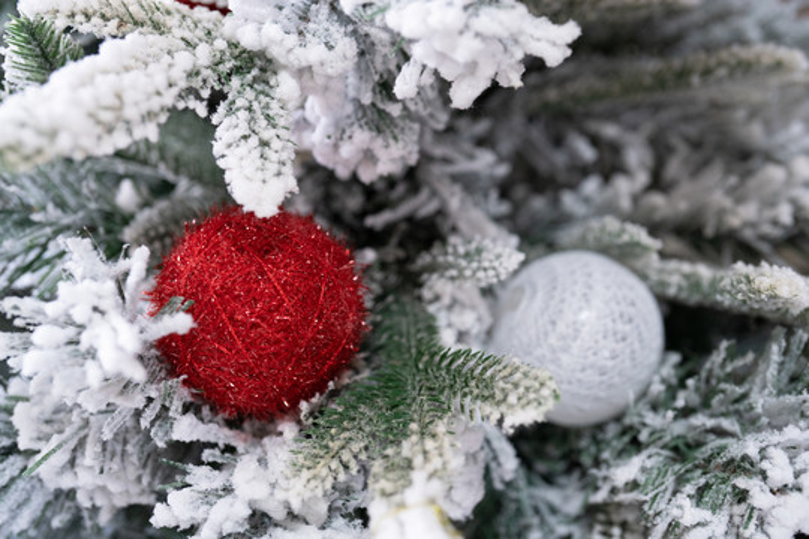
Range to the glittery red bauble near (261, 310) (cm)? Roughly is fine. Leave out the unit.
36
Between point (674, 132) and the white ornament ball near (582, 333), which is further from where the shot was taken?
point (674, 132)
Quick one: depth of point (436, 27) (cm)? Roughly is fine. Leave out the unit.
32
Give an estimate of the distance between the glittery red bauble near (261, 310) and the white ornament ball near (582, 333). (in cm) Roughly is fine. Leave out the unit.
12
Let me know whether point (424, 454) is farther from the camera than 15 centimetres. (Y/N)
Y
